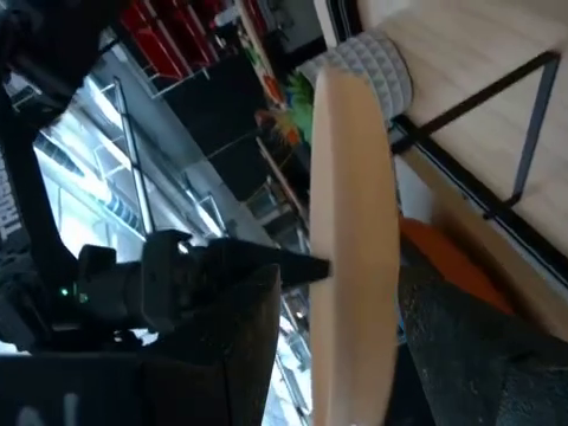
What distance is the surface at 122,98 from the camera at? roughly 429.0 cm
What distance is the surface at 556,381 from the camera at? roughly 4.7 cm
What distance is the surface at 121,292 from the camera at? roughly 28.3 cm
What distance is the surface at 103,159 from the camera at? roughly 431.8 cm
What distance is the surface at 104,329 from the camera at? roughly 30.5 cm
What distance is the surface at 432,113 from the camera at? roughly 50.1 cm
